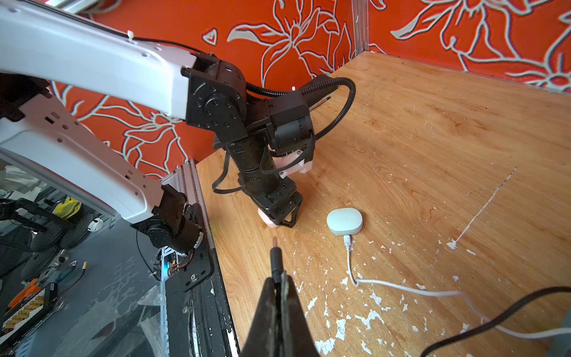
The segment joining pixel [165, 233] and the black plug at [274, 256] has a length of 34.1 cm.
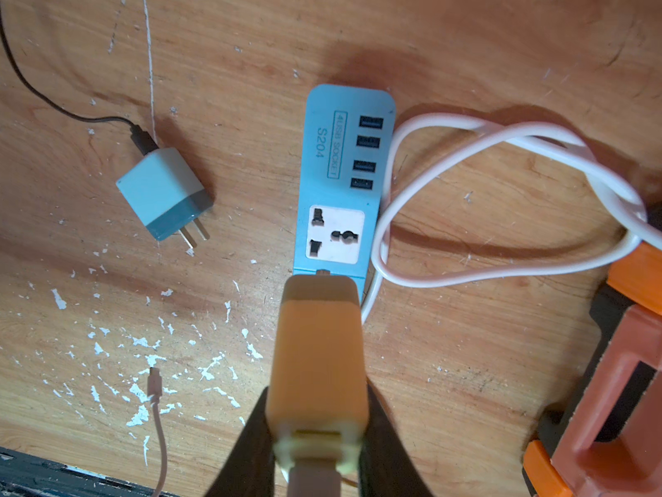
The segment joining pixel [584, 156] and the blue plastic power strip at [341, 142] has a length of 15.3 cm.
